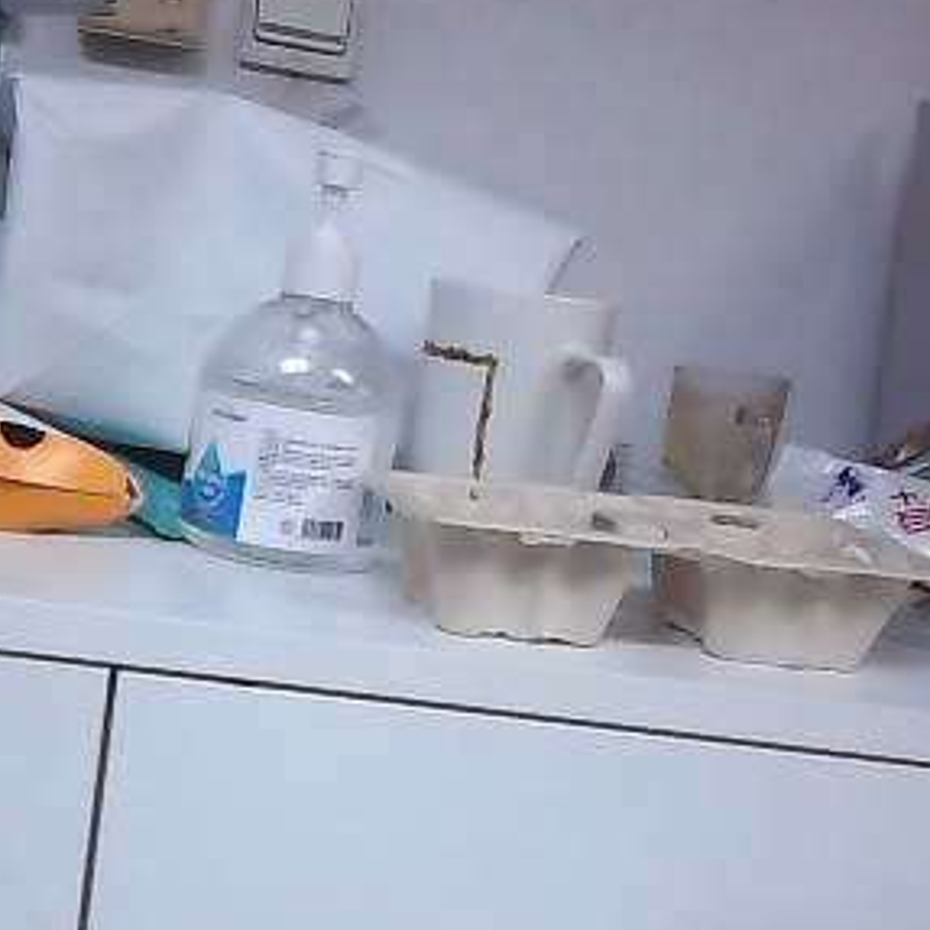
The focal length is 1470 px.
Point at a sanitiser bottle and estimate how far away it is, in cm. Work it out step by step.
Location: (296, 422)
Edges: (271, 560), (341, 155)
Span in the image = sqrt((341 - 271)**2 + (560 - 155)**2) = 411 px
Physical span ~ 16.1 cm
Depth = focal length * physical span / span in the image = 1470 * 16.1 / 411 = 57.6 cm
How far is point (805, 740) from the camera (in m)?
0.511
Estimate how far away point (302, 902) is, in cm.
51.3
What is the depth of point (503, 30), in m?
1.132
